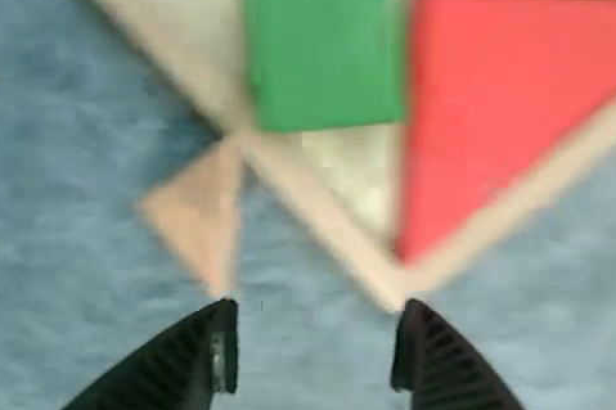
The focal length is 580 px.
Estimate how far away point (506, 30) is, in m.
0.135
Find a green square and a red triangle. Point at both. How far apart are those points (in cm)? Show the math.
Green square: pixel (323, 49), depth: about 13.6 cm
Red triangle: pixel (506, 91), depth: about 13.8 cm
Difference across the image: about 4.5 cm
Depth difference = 13.8 - 13.6 = 0.2 cm
Distance = sqrt(difference across the image^2 + depth difference^2) = sqrt(4.5^2 + 0.2^2) = 4.5 cm
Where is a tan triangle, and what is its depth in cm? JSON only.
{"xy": [198, 216], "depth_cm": 15.3}
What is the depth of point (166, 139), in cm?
15.2
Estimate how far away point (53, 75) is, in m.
0.149
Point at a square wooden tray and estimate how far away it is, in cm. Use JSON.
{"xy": [158, 27], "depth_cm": 13.7}
